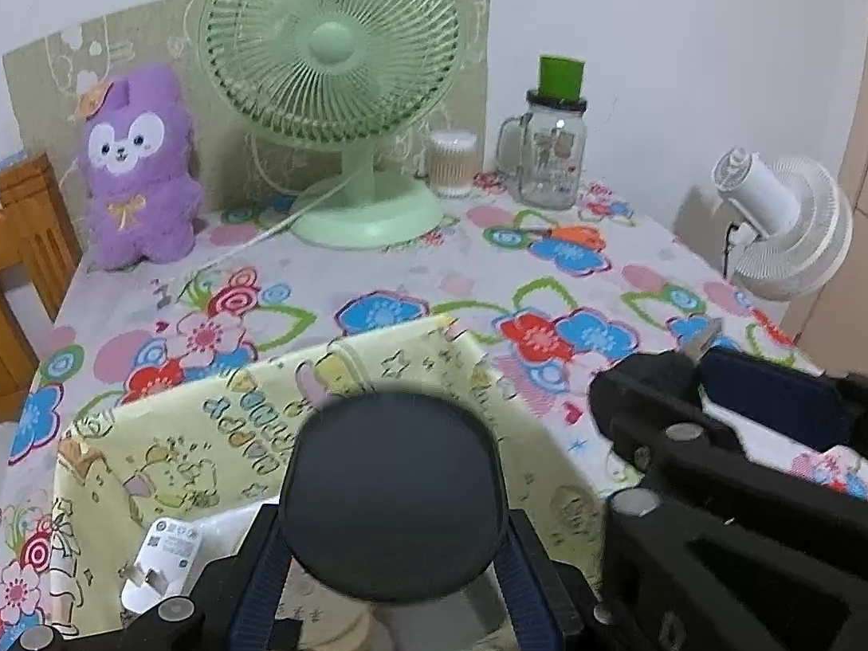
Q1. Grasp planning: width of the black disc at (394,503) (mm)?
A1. 55

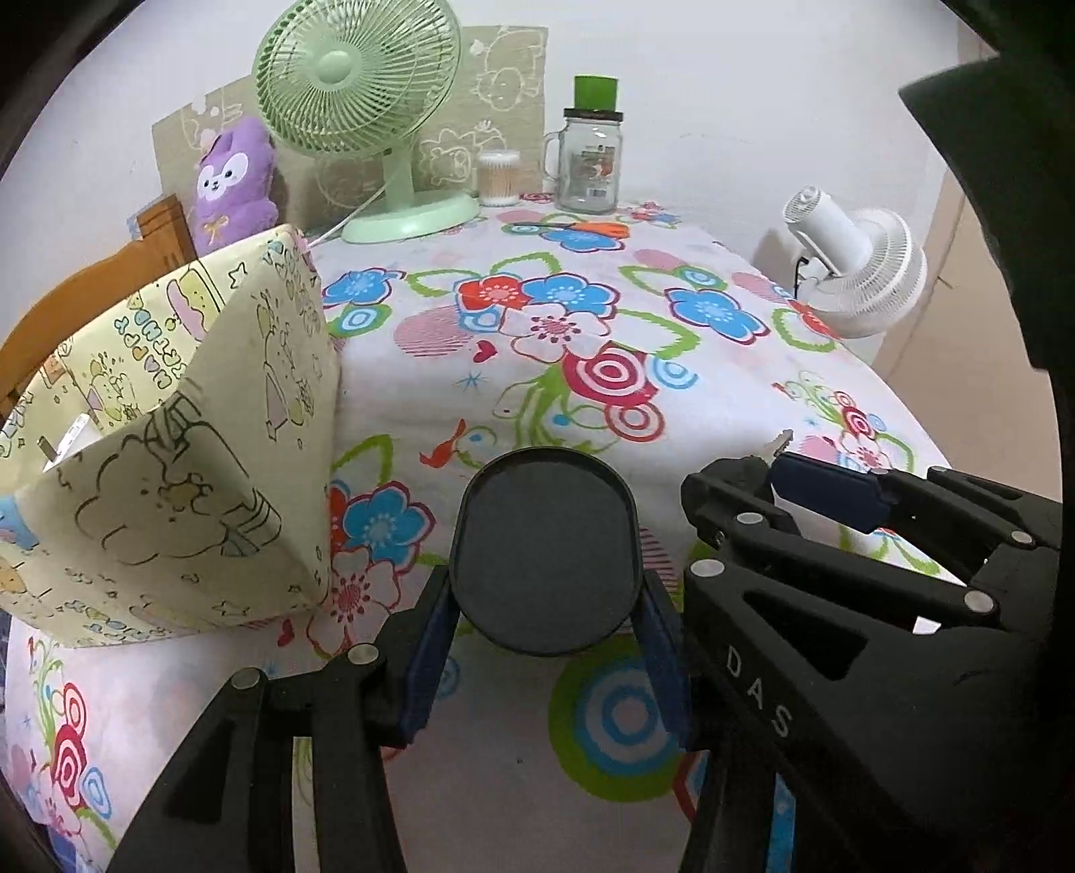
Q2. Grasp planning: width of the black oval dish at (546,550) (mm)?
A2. 55

